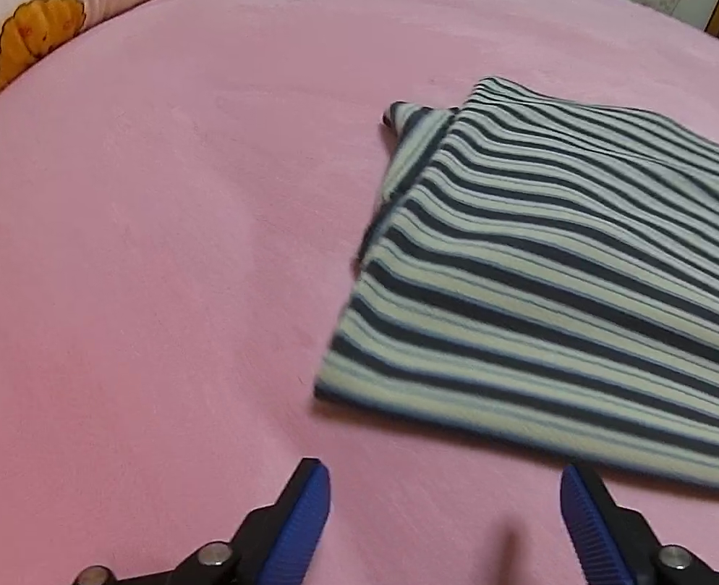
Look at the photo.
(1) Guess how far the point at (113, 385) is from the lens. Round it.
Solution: Approx. 13 centimeters.
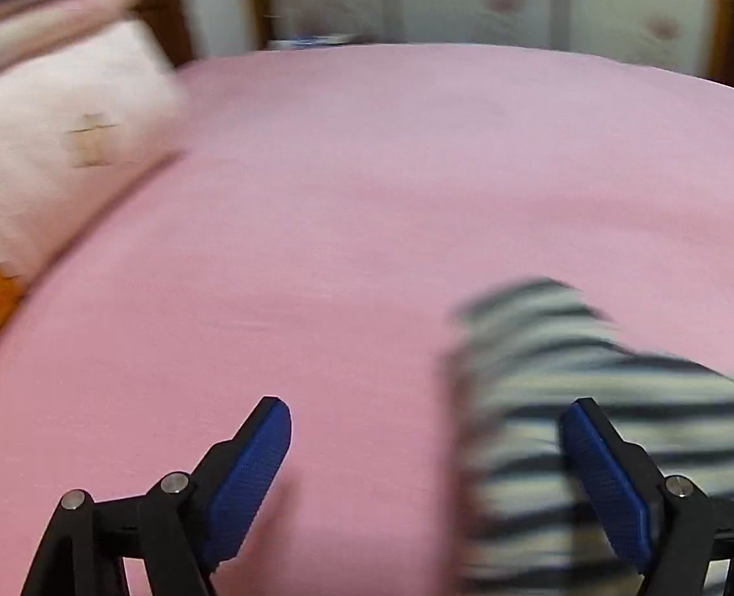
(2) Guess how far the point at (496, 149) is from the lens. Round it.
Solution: Approx. 38 centimeters.
